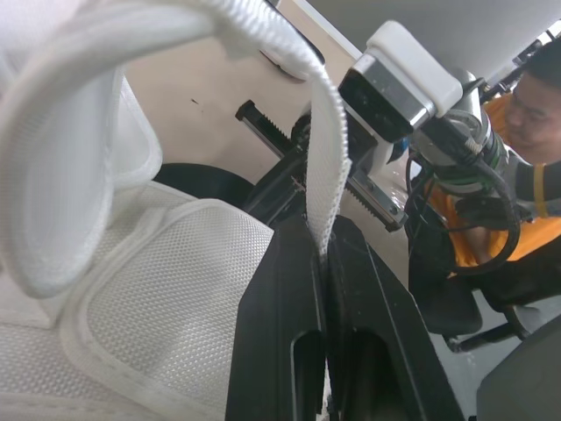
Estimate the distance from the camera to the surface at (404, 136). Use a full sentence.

The picture puts the surface at (404, 136) at a depth of 6.4 inches.

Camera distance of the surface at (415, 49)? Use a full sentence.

As far as I can tell, the surface at (415, 49) is 5.6 inches from the camera.

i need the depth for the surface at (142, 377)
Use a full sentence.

From the viewpoint of this photo, the surface at (142, 377) is 3.4 inches away.

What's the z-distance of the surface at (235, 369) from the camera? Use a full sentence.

Relative to the camera, the surface at (235, 369) sits at a depth of 2.2 inches.

